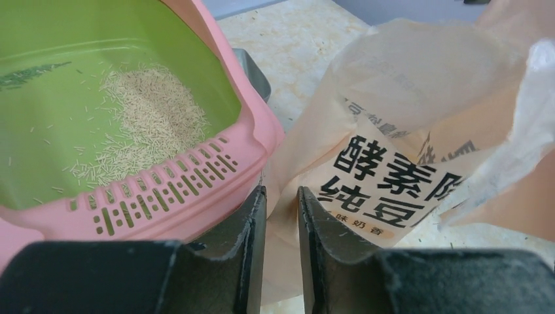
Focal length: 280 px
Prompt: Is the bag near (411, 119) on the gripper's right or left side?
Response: Right

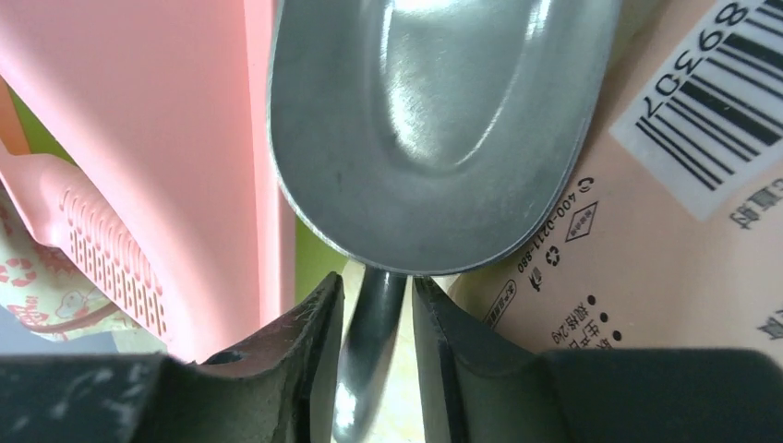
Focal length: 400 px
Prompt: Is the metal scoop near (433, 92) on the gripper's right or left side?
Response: Right

